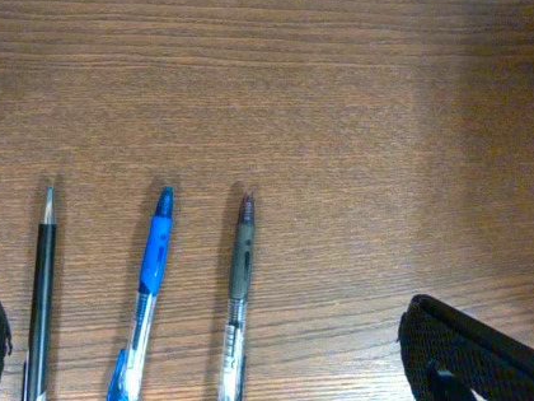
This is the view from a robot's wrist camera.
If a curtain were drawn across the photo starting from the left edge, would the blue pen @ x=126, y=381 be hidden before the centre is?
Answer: yes
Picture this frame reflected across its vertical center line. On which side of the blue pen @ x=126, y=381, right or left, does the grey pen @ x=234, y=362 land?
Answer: left
